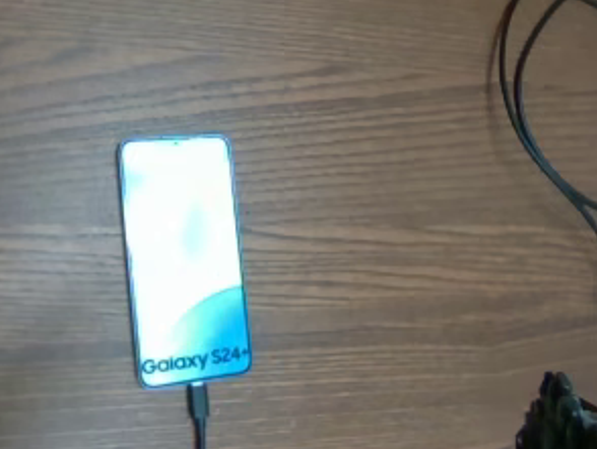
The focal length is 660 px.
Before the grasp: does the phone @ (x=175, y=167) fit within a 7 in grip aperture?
Yes
